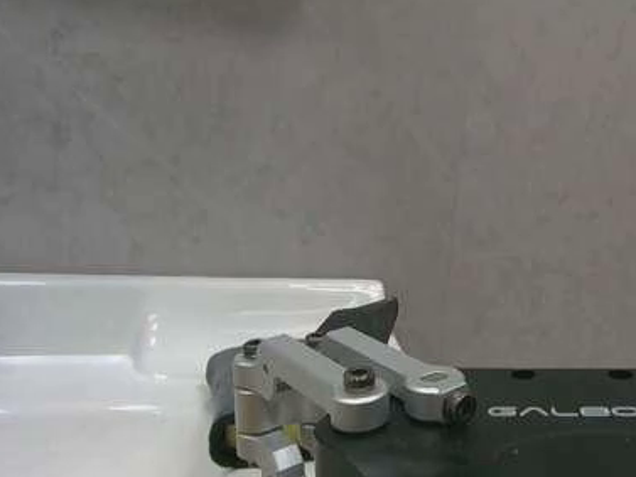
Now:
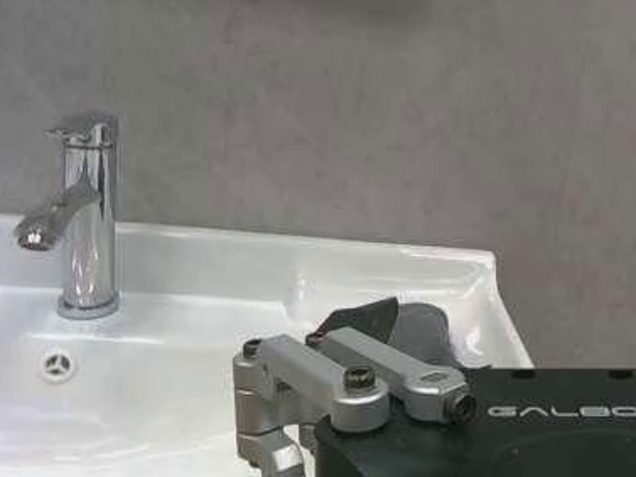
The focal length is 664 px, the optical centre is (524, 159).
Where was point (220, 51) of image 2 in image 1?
[46, 63]
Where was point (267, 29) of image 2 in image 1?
[106, 38]
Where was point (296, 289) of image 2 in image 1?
[146, 336]
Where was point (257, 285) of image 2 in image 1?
[97, 337]
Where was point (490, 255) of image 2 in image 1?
[378, 284]
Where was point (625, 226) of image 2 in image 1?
[523, 246]
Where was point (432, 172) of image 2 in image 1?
[308, 196]
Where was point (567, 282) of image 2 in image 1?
[465, 310]
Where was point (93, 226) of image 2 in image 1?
out of view
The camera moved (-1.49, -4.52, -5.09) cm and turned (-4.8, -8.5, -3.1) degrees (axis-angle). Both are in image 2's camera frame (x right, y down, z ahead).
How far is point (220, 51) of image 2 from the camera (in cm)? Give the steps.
Same point in image 1: (46, 63)
Lens distortion: small
With the camera's turn undone = (46, 63) rotated by (4.8, 8.5, 3.1) degrees = (182, -5)
Disparity in y = -5 − 51 = -56 px
Pixels from centre = -5 − 159 = -164 px
Depth = (focal length × move down − pixels from centre × move ahead) ÷ disparity = (664 × (-4.52) − (-164) × (-5.09)) ÷ (-56) = (-3001.28 − 834.76) ÷ (-56) = -3836.04 ÷ (-56) = 68.5 cm
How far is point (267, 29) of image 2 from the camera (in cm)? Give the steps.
Same point in image 1: (106, 38)
Lens distortion: small
With the camera's turn undone = (106, 38) rotated by (4.8, 8.5, 3.1) degrees = (234, -28)
Disparity in y = -28 − 29 = -57 px
Pixels from centre = -28 − 159 = -187 px
Depth = (focal length × move down − pixels from centre × move ahead) ÷ disparity = (664 × (-4.52) − (-187) × (-5.09)) ÷ (-57) = (-3001.28 − 951.83) ÷ (-57) = -3953.11 ÷ (-57) = 69.4 cm
